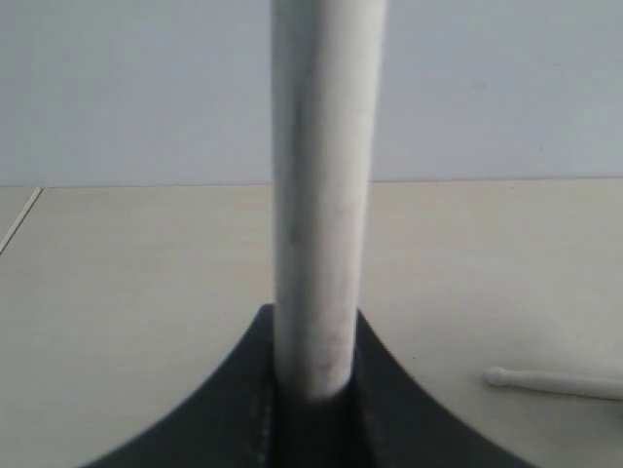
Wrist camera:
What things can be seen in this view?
Pale rods, a dark gripper, a beige surface, a pale wall
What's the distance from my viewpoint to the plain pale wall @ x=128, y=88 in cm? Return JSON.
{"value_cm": 51.6}
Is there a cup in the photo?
No, there is no cup in view.
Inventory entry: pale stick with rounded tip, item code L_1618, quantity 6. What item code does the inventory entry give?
The item code is L_1618.
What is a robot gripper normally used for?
Grasping and holding objects
